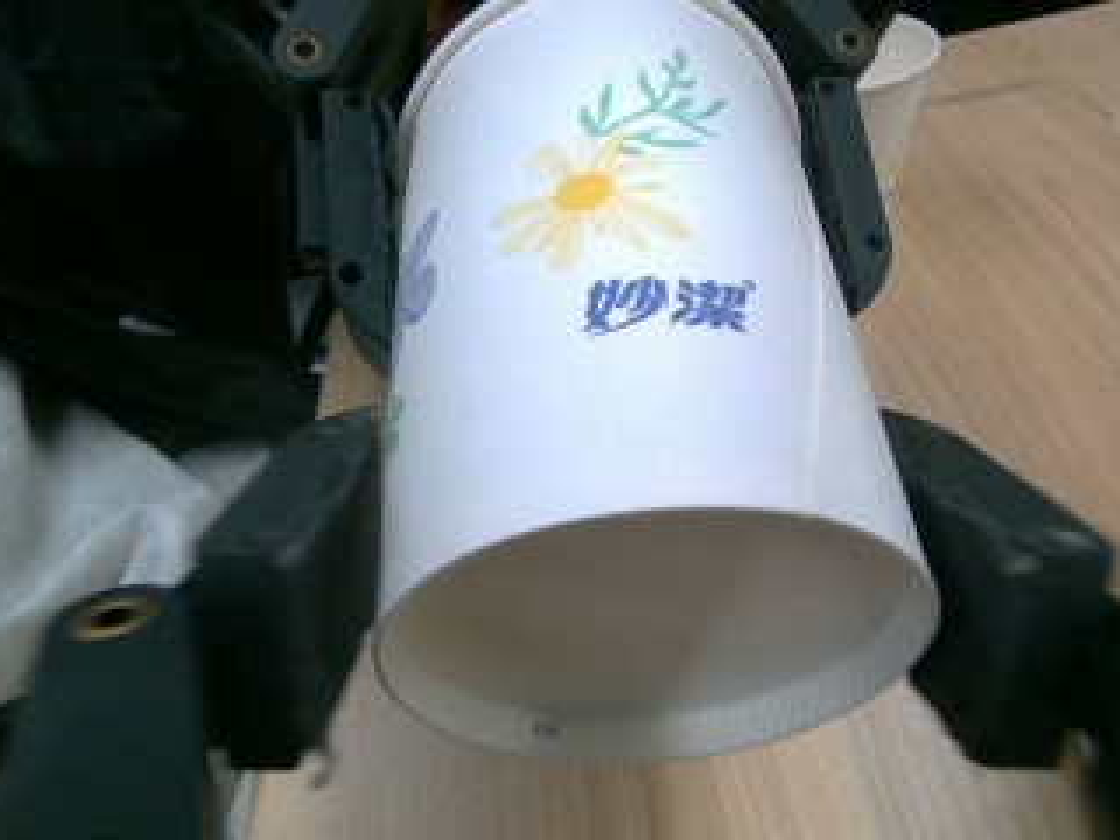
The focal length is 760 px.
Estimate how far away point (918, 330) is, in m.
0.305
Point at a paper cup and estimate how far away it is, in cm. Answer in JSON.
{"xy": [635, 404], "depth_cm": 6.2}
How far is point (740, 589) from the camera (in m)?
0.068
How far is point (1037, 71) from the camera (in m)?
0.420
